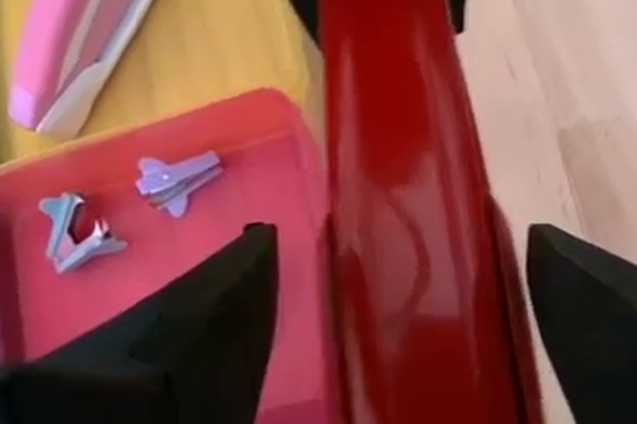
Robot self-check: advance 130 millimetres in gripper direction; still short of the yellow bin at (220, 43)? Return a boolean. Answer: true
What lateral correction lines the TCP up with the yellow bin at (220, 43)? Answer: left 107 millimetres
